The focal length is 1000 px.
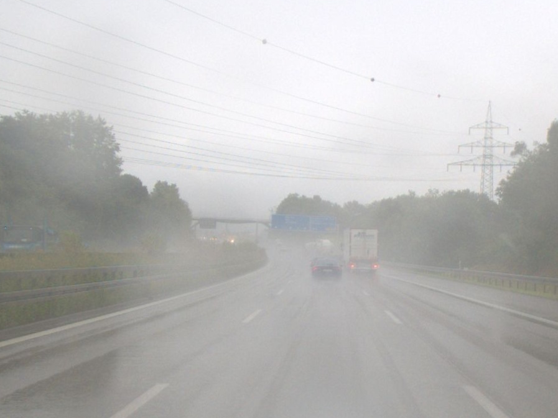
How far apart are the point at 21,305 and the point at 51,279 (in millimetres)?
3859

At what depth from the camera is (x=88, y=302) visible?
28161 millimetres

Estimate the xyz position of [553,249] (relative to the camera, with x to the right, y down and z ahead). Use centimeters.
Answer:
(1774, 250, 6362)

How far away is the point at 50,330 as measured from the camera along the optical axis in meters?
20.9

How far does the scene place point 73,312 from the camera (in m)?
26.5

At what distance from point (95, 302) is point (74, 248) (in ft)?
24.5

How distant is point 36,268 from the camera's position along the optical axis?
1084 inches

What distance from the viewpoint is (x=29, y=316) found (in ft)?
74.9

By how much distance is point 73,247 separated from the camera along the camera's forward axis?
3635 centimetres

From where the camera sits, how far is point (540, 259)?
6423 cm

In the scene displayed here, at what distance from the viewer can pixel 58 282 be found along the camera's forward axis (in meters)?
26.3

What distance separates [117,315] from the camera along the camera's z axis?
87.4 ft

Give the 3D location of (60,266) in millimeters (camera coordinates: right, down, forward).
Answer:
(-6607, 1665, 31030)

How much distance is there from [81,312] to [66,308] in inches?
49.0

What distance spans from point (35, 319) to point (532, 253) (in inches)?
1843

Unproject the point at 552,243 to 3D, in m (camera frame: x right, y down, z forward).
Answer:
(17.79, 2.12, 64.30)
